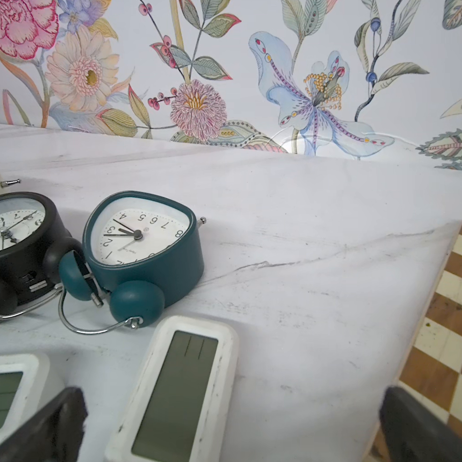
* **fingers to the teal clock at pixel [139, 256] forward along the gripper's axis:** 12.5 cm
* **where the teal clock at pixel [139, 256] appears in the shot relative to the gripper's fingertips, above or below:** Above
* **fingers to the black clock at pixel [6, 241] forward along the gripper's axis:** 14.4 cm
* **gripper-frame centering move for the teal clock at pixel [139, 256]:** Left by 6.7 cm, down by 2.3 cm
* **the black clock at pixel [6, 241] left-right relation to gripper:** Left
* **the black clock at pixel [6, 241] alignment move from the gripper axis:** Left by 17.5 cm, down by 2.3 cm
